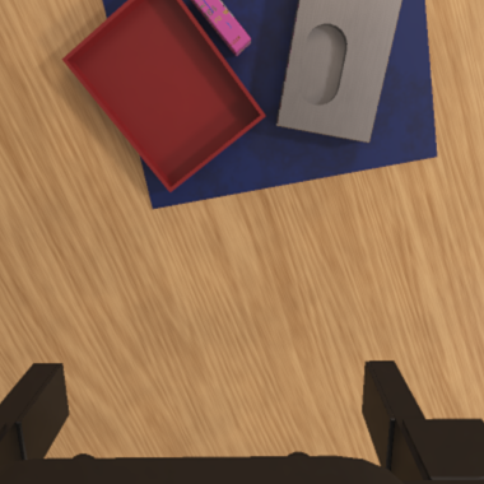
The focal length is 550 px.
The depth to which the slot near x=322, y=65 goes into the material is 0.009 m.
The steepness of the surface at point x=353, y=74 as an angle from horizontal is 0 deg.
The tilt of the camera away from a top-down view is 13 deg.
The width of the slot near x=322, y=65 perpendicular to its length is 0.030 m.
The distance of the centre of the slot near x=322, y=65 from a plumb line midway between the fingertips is 0.120 m.
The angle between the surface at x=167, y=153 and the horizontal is 0 deg.
